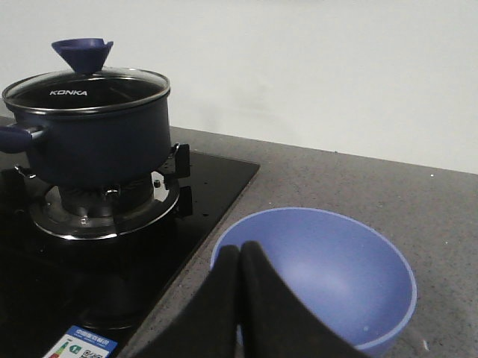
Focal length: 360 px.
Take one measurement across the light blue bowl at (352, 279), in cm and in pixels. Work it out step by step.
Physical size ≈ 14.7 cm
Edges: (243, 219), (411, 315)
Size in the image = √((411 - 243)² + (315 - 219)²) = 193 px
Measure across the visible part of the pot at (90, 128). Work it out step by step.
Physical size ≈ 16.6 cm
Edges: (85, 39), (85, 188)
Size in the image = 188 - 39 = 149 px
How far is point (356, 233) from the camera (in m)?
0.321
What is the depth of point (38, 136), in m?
0.342
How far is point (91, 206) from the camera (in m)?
0.413
